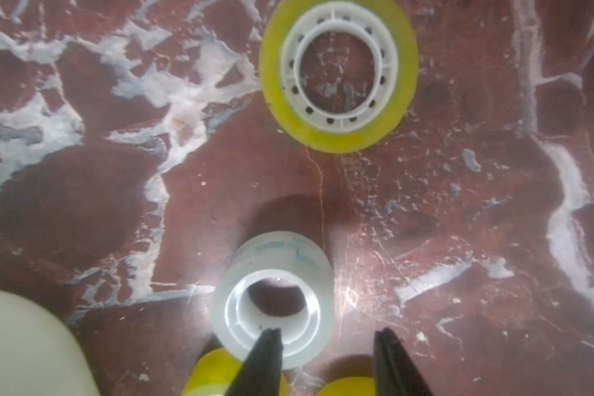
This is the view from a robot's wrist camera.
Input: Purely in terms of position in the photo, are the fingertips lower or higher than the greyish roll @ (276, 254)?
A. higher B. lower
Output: B. lower
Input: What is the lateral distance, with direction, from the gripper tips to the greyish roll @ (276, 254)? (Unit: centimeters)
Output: 1.9 centimeters left.
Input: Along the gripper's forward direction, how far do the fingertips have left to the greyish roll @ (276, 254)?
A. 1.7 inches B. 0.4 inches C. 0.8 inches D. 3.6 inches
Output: C. 0.8 inches
